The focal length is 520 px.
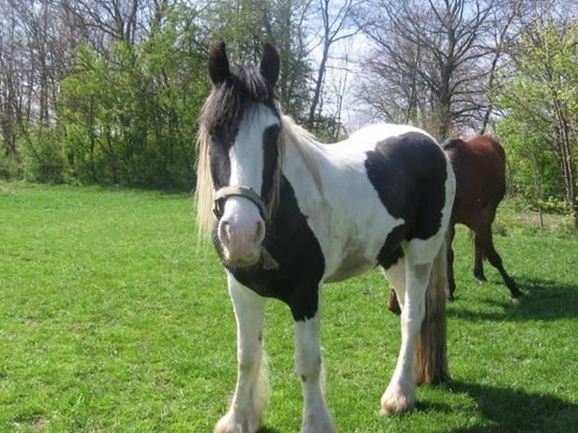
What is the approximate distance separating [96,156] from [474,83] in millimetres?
20101

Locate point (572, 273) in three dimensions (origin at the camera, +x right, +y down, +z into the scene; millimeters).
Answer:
(4080, 818, 7460)

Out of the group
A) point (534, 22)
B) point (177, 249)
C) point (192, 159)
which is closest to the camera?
point (177, 249)

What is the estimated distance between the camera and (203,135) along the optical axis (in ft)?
8.29

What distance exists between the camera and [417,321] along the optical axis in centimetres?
358

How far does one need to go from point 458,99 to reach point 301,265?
27916mm

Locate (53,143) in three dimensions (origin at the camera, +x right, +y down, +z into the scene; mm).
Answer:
(-12690, -3954, 27948)

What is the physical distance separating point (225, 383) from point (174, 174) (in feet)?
69.6

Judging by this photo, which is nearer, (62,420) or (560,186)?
(62,420)

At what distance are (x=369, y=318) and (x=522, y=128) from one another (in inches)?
422

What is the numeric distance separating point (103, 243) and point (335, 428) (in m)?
7.97

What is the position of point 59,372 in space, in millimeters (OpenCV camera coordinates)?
(-1788, 1215, 4082)

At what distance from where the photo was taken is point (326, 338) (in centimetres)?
490

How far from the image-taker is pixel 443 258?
3.91 m

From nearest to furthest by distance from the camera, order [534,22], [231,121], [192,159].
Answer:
[231,121] → [534,22] → [192,159]

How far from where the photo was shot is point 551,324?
5.20 metres

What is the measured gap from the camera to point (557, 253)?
29.8 feet

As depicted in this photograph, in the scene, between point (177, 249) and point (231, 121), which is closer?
point (231, 121)

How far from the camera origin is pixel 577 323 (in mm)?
5183

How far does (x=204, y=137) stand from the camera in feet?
8.31

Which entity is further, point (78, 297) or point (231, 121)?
point (78, 297)

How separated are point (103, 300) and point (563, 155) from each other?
12.1 meters

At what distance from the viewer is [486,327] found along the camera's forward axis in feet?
17.1
